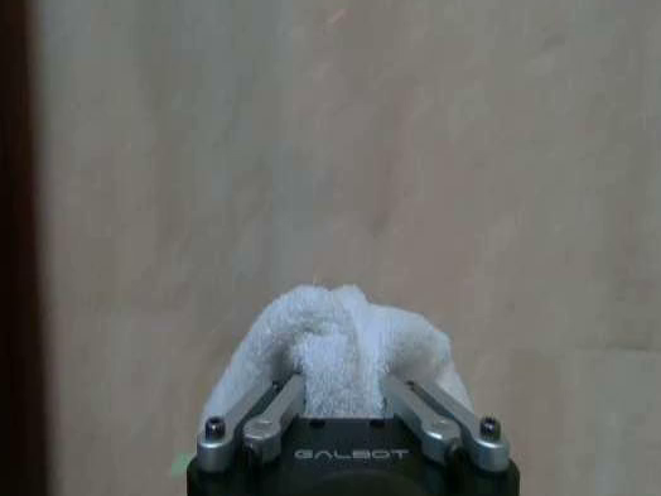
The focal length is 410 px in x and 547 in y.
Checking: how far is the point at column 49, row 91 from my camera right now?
29.5 centimetres

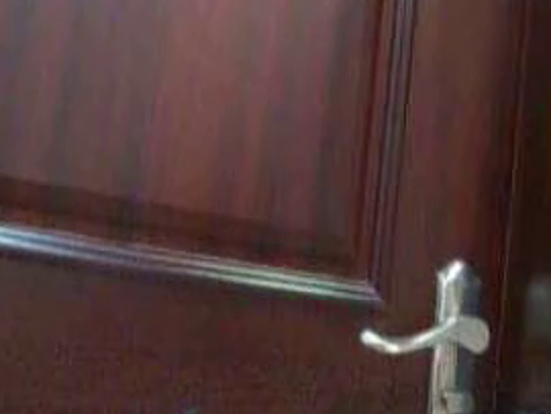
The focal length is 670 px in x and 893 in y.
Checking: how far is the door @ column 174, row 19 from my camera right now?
56.2 centimetres

